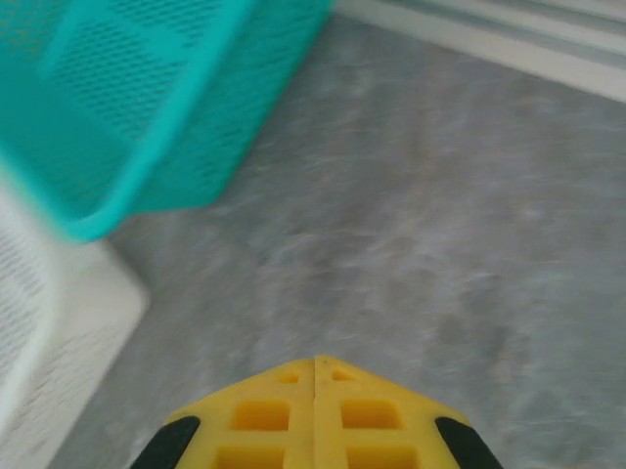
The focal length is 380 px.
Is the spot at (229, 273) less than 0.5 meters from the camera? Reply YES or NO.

YES

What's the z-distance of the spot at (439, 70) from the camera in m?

Roughly 0.240 meters from the viewpoint.

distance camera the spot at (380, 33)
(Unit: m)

I'd say 0.260 meters.

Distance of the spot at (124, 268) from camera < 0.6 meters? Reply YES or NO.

YES

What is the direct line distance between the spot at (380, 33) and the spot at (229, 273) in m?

Roughly 0.198 meters in a straight line.

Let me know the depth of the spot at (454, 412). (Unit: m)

0.066 meters, roughly.

